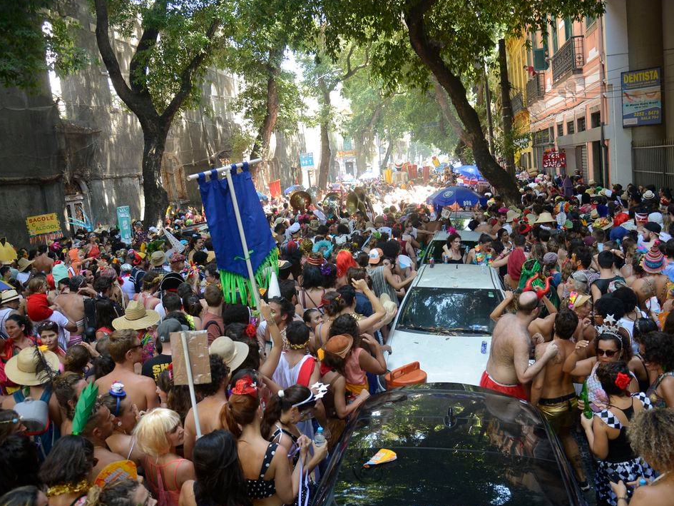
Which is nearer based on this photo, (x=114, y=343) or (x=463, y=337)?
(x=114, y=343)

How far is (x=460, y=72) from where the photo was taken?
1586 centimetres

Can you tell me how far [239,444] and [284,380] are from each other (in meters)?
1.62

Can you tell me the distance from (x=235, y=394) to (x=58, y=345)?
11.6 ft

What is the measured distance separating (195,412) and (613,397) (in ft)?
9.11

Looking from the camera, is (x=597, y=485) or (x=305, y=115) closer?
(x=597, y=485)

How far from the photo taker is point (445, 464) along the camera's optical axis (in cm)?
370

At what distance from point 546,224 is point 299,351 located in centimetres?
803

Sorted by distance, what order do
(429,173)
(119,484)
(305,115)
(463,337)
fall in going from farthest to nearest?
(429,173) > (305,115) > (463,337) > (119,484)

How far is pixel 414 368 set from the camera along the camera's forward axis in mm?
6240

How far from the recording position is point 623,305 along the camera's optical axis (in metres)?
5.94

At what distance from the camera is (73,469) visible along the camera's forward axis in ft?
11.3

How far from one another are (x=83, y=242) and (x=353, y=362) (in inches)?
439

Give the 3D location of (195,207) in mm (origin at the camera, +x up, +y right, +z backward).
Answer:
(2157, -6661, -31034)

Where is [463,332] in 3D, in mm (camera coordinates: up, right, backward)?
(-899, 1442, -7370)

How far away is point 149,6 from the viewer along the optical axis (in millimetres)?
19879

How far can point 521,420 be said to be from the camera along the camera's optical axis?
4291 millimetres

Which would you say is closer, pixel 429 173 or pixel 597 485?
pixel 597 485

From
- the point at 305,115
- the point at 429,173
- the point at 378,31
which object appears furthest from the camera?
the point at 429,173

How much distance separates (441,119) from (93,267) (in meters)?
42.5

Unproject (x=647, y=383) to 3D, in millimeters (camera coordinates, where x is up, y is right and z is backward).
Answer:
(-1053, 2510, -5197)

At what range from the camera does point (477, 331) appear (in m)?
7.34

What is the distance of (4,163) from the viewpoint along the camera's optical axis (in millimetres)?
18496
